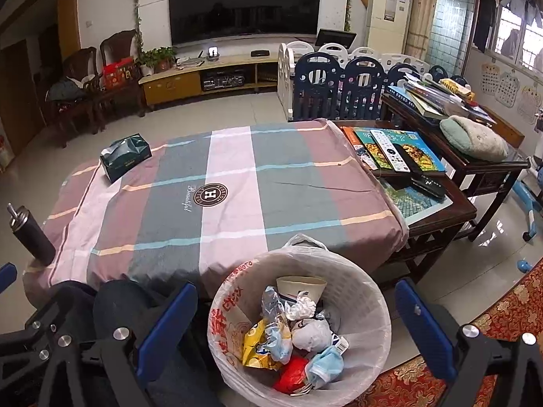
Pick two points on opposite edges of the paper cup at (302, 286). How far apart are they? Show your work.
Actual span ≈ 9.3 cm
Edges: (276, 281), (323, 291)
Apparent span = √((323 − 276)² + (291 − 281)²) = 48 px
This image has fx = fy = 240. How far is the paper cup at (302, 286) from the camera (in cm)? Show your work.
Distance from the camera = focal length × actual span / apparent span = 240 × 9.3 / 48 = 46.5 cm
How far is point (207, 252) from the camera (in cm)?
43.2
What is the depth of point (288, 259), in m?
0.43
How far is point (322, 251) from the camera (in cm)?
42.8
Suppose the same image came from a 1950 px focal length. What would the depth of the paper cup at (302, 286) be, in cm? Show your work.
Distance from the camera = focal length × actual span / apparent span = 1950 × 9.3 / 48 = 377.8 cm
